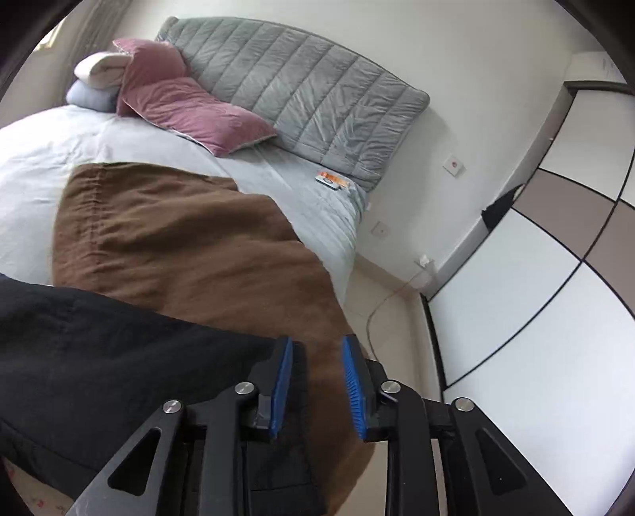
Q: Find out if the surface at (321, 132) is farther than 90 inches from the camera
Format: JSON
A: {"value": false}
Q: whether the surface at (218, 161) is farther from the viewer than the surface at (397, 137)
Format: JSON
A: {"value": false}
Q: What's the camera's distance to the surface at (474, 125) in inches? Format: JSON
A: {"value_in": 39.1}
